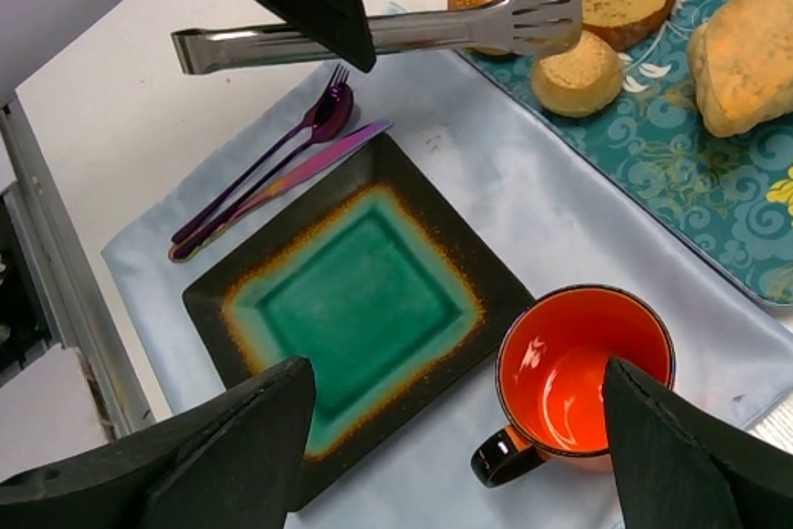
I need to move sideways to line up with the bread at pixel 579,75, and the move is 7 cm right.
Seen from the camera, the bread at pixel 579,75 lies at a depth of 42 cm.
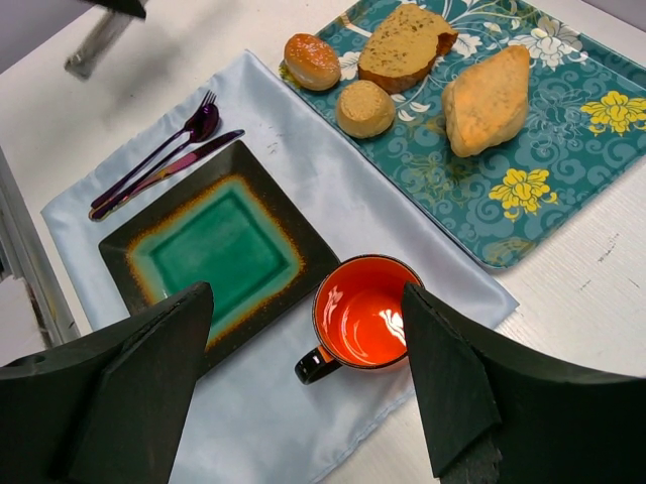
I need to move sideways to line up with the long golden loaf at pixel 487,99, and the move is 16 cm right.
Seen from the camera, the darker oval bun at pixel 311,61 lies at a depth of 46 cm.
